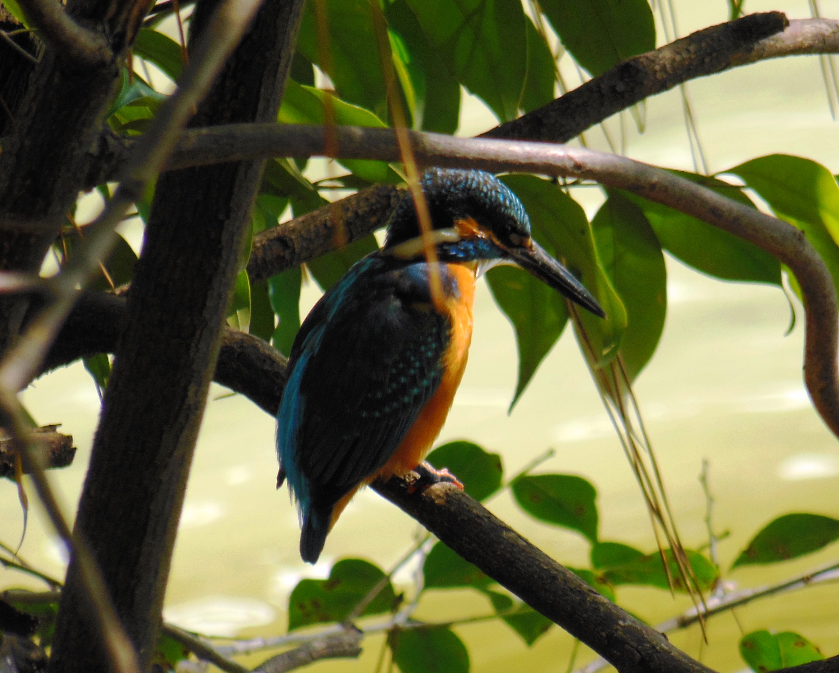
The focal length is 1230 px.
Next, the distance between the kingfisher located at (398,347) and the spot at pixel (182,361). (in millimeters) No need to be exact.
=> 132 millimeters
As seen in the photo, which lies farther from the camera: the kingfisher located at (398,347) or the spot at pixel (182,361)?
=> the kingfisher located at (398,347)
quick check: the spot at pixel (549,217) or the spot at pixel (146,391) closer to cam?
=> the spot at pixel (146,391)
What's the depth of the spot at pixel (451,338) in this frame (millimeters)? No need to be exact.
=> 429 millimeters
What is the true 3D distance from the spot at pixel (146,391) to the spot at pixel (451,338) (millimeters)? No need to be exact.
=> 156 millimeters
